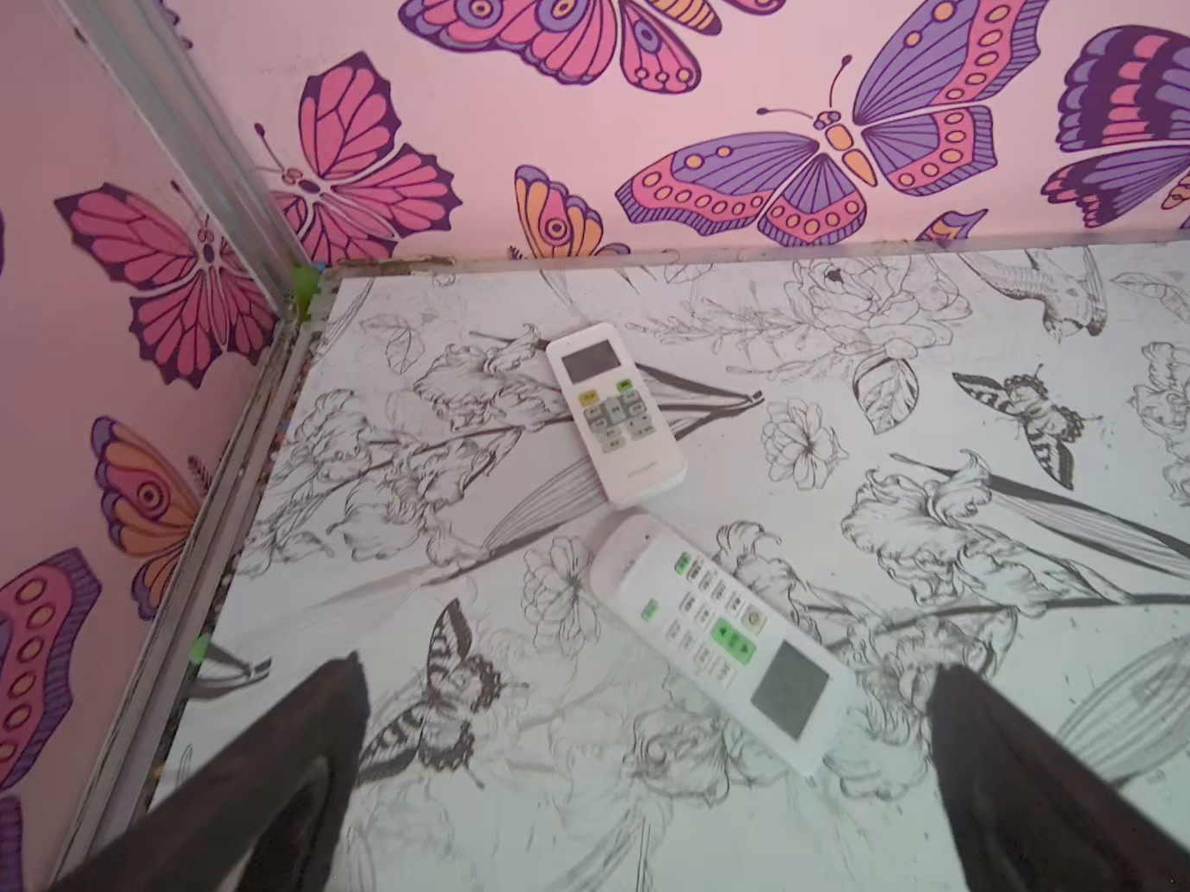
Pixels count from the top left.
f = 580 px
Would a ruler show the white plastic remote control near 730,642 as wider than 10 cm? Nope.
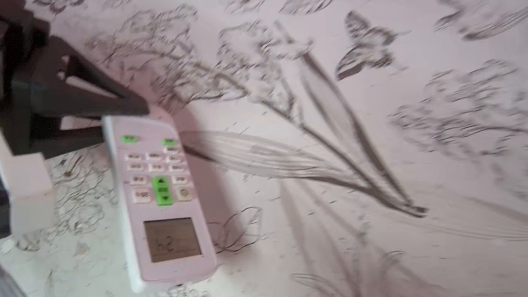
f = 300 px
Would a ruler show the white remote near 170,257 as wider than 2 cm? Yep.
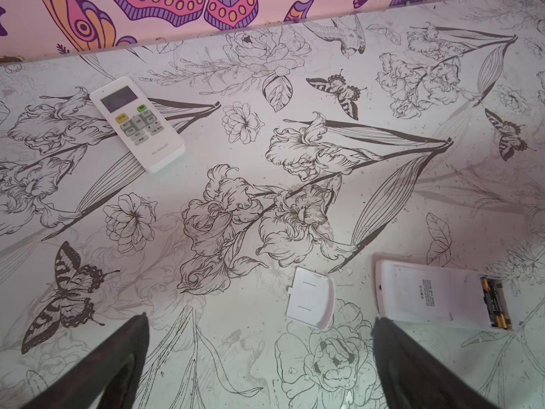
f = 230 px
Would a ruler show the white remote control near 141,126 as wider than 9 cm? Nope.
